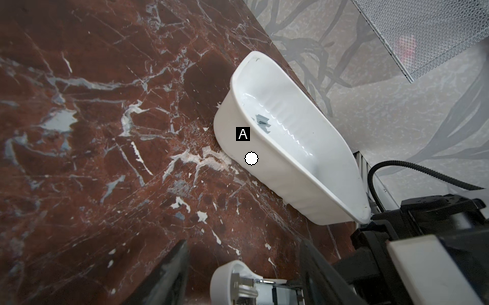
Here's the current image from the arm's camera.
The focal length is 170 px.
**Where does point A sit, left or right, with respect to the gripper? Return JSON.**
{"result": "right"}

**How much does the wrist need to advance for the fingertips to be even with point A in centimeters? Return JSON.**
{"result_cm": 10.3}

